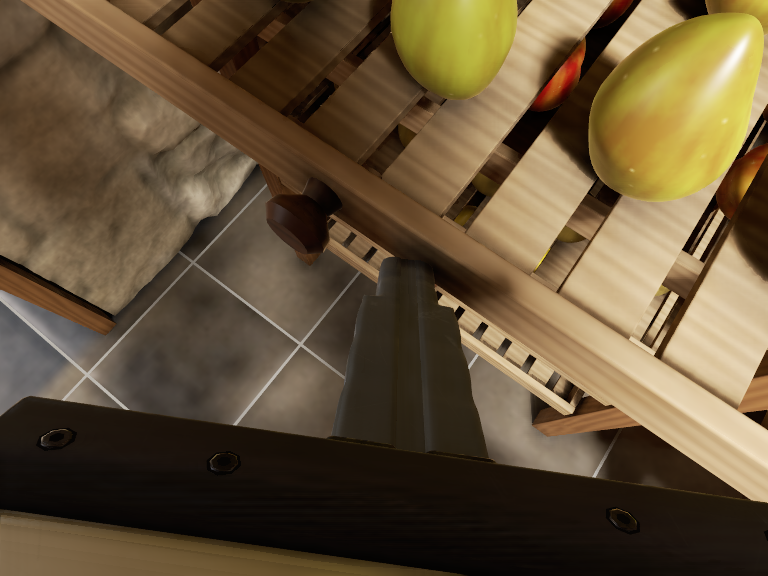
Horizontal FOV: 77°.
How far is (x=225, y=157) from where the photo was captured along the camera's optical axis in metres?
1.113

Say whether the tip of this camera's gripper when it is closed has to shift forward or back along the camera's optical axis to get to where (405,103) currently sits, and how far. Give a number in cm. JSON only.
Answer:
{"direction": "forward", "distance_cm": 4.3}

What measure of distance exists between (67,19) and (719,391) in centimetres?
35.3

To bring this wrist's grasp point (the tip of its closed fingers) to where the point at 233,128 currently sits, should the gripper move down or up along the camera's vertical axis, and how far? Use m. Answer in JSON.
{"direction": "up", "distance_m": 0.071}

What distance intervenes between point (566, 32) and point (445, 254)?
0.562ft

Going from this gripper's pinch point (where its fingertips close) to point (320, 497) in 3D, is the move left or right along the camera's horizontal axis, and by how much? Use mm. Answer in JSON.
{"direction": "left", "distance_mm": 17}

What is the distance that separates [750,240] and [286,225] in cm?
21.3

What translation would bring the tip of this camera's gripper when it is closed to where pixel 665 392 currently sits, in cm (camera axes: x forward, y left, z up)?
(-4.2, -8.8, -3.7)

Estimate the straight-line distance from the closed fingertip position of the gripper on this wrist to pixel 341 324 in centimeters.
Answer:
88.8

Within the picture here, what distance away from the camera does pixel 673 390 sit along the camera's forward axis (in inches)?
6.56

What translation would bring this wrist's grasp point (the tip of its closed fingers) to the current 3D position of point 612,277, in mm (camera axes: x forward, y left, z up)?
(12, -95, 3)

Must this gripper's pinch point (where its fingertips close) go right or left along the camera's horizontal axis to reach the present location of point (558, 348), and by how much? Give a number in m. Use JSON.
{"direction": "right", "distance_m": 0.059}

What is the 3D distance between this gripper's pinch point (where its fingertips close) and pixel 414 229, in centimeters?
3.0

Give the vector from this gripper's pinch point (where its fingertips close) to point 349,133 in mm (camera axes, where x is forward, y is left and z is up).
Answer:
(37, 26, 77)

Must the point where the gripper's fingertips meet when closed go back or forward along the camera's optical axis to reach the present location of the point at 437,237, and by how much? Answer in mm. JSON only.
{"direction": "back", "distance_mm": 23}

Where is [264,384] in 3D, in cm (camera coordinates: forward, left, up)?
(104.1, 25.7, -20.8)

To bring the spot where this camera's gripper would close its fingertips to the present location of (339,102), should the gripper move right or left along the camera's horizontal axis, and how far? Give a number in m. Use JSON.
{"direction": "left", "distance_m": 0.032}

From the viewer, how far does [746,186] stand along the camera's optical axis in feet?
1.192

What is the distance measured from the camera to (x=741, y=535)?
0.234ft

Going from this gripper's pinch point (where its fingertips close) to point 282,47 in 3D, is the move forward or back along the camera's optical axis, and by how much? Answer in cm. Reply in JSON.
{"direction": "forward", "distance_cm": 5.5}
